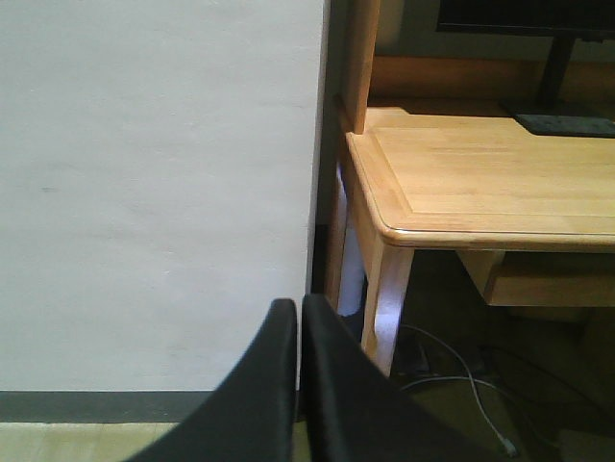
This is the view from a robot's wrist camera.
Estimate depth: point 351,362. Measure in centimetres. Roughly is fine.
Approx. 9 centimeters.
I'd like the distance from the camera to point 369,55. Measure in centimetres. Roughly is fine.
Approx. 72 centimeters.
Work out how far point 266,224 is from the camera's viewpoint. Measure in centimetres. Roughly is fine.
Approx. 86 centimeters.
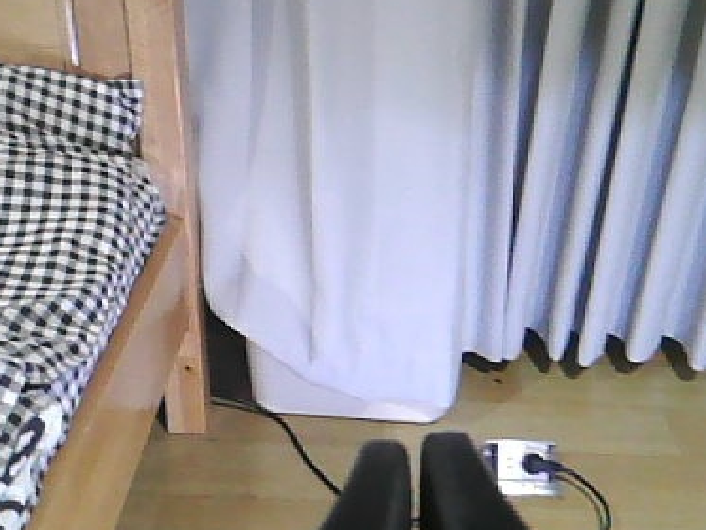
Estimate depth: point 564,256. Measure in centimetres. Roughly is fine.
Approx. 158 centimeters.
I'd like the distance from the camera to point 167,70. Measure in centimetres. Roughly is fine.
Approx. 124 centimeters.
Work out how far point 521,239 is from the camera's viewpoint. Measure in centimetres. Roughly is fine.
Approx. 156 centimeters.
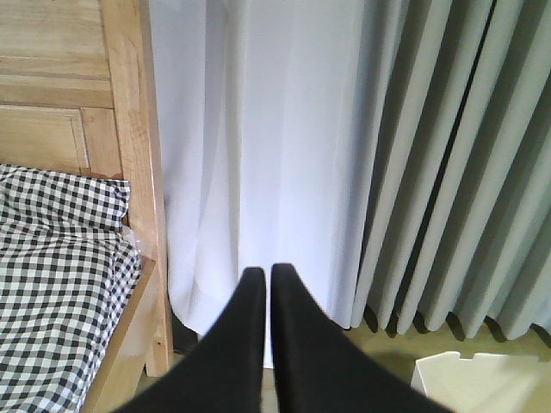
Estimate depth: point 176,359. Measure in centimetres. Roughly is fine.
Approx. 121 centimeters.
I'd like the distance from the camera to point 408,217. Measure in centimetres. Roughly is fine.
Approx. 112 centimeters.
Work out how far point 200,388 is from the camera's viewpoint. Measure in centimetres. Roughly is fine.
Approx. 6 centimeters.
